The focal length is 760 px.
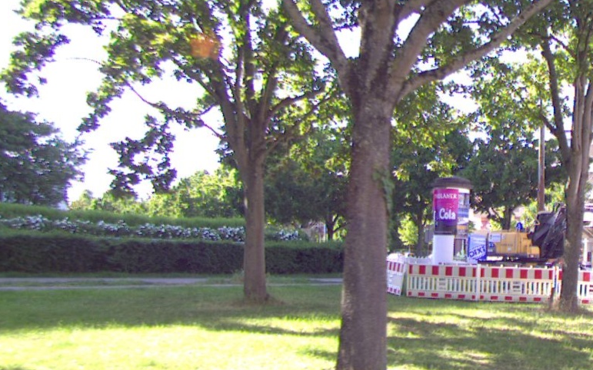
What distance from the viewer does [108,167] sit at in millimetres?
21080

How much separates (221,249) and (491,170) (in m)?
14.9

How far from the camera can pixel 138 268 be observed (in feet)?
97.8

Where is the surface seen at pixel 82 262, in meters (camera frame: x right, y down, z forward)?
(-7.29, 2.71, 28.75)

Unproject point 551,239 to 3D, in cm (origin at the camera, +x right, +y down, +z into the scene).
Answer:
(994, 200, 2878)

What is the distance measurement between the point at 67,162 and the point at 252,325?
32.5 metres

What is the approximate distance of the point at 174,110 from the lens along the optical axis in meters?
17.1

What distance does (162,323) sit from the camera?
1345 cm

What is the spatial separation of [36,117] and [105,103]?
91.1ft

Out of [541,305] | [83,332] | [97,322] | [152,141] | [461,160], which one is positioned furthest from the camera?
[461,160]

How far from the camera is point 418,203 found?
47.3m

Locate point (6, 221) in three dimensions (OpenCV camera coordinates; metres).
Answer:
(-10.94, 1.48, 32.53)

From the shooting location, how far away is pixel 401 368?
322 inches

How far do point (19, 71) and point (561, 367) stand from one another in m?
11.5

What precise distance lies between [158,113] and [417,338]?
37.3ft

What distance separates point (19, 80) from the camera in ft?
62.1

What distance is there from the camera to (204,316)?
14.7 meters

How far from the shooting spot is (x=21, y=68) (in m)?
18.4

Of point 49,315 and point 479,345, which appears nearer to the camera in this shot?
point 479,345

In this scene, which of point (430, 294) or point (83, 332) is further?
point (430, 294)

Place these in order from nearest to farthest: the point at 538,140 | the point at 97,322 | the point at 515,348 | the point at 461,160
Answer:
the point at 515,348
the point at 97,322
the point at 538,140
the point at 461,160

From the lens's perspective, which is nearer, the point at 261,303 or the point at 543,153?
the point at 261,303

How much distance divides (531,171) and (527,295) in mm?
20854
